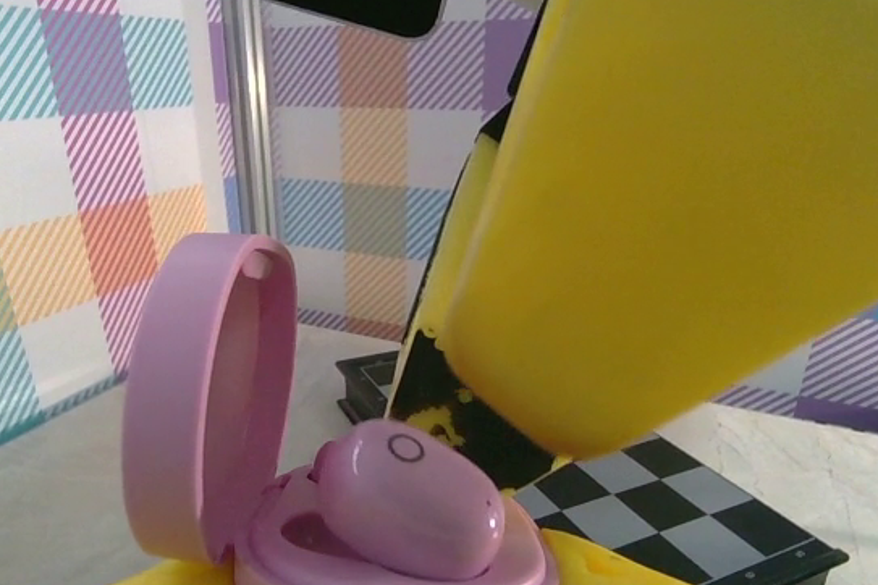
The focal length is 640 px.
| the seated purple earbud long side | 2.3 cm |
